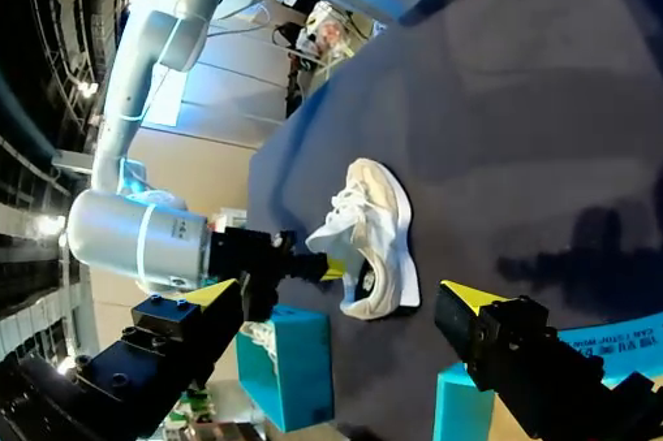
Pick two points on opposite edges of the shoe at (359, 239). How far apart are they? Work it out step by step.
Actual span ≈ 16.4 cm
Edge pixels: (306, 245), (408, 235)
Apparent span = √((408 - 306)² + (245 - 235)²) = 102 px
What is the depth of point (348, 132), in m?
0.64
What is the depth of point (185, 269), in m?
0.27
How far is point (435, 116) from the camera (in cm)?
44.0
